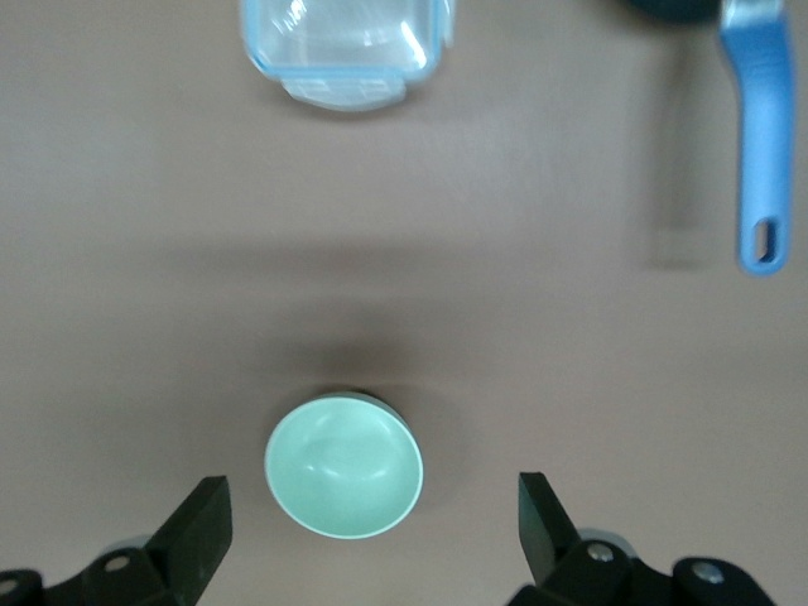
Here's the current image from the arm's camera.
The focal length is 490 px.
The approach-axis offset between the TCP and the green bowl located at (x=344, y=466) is 277 mm.
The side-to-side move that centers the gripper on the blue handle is 225 mm to the right.
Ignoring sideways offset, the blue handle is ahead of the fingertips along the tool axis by 151 mm.
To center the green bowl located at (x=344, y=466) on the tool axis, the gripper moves 45 mm to the left and 123 mm down.
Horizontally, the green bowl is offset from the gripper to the left.
